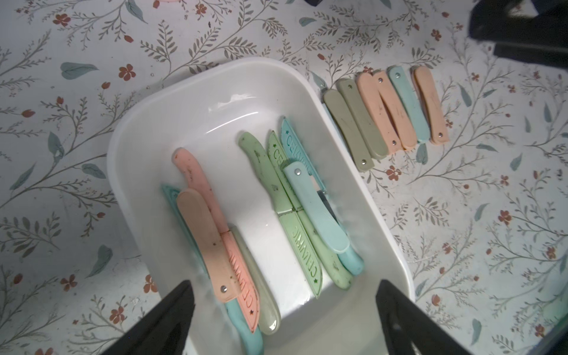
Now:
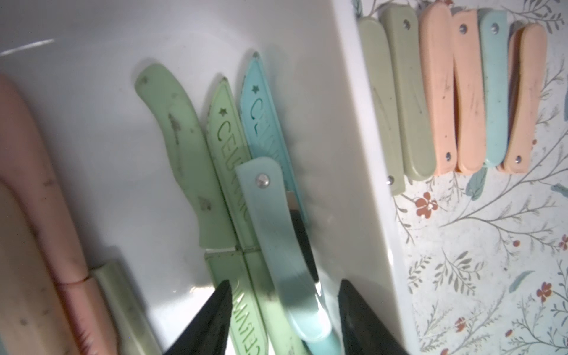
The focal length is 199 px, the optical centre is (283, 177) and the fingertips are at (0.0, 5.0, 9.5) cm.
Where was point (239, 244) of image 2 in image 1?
[293, 207]
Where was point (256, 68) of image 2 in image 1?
[286, 123]
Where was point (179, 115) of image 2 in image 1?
[258, 150]
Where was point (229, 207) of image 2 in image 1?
[285, 189]
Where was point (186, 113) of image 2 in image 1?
[261, 148]
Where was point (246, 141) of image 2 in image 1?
[287, 156]
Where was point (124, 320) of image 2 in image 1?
[245, 253]
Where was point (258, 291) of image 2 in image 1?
[308, 233]
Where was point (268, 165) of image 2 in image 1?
[298, 165]
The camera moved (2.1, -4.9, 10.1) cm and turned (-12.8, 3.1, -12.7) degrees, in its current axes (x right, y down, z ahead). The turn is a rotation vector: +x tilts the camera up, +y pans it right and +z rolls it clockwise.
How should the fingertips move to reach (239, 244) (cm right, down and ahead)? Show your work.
Same point in image 1: (293, 207)
Lens distortion: small
Without the rotation = (293, 207) rotated by (12.8, -3.1, 12.7) degrees = (280, 163)
Disparity in y = 163 − 244 = -81 px
Pixels from centre = 163 − 177 = -14 px
Depth = (focal length × move down − pixels from centre × move ahead) ÷ disparity = (199 × (-4.9) − (-14) × 10.1) ÷ (-81) = (-975.1 − (-141.4)) ÷ (-81) = -833.7 ÷ (-81) = 10.3 cm
Right of the camera ≈ -2.3 cm
Down from the camera ≈ 3.2 cm
From the fingertips = (right, down, depth) − fingertips = (-2.3, 3.2, 10.3) − (0.0, 5.0, 9.5) = (-2.3, -1.8, 0.8) cm
Is that point where the fingertips would close? no
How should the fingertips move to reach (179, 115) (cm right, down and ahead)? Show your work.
Same point in image 1: (258, 150)
Lens distortion: small
Without the rotation = (258, 150) rotated by (12.8, -3.1, 12.7) degrees = (257, 96)
Disparity in x = 257 − 179 = 78 px
Pixels from centre = 257 − 283 = -26 px
Depth = (focal length × move right − pixels from centre × move ahead) ÷ disparity = (199 × 2.1 − (-26) × 10.1) ÷ 78 = (417.9 − (-262.6)) ÷ 78 = 680.5 ÷ 78 = 8.7 cm
Right of the camera = (x − centre x) × depth ÷ focal length = (179 − 283) × 8.7 ÷ 199 = -4.5 cm
Down from the camera = (y − centre y) × depth ÷ focal length = (115 − 177) × 8.7 ÷ 199 = -2.7 cm
From the fingertips = (right, down, depth) − fingertips = (-4.5, -2.7, 8.7) − (0.0, 5.0, 9.5) = (-4.5, -7.7, -0.8) cm
Is that point where the fingertips would close? no
